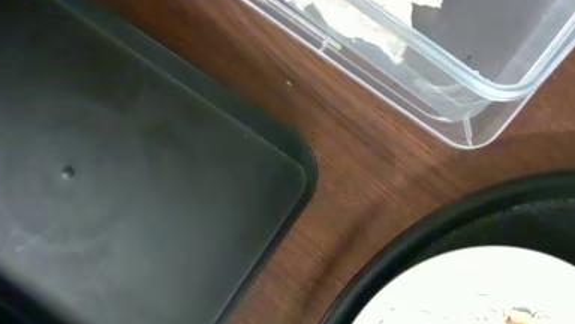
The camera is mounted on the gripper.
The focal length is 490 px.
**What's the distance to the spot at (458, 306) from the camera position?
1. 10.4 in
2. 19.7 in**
1

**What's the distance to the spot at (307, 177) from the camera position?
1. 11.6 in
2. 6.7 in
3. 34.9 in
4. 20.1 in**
1

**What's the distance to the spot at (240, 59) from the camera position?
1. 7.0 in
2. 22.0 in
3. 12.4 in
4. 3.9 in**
3

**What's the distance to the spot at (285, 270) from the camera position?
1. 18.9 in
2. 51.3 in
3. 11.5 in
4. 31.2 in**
3

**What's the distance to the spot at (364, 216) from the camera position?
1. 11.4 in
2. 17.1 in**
1

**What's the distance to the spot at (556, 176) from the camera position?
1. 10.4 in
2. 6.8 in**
1

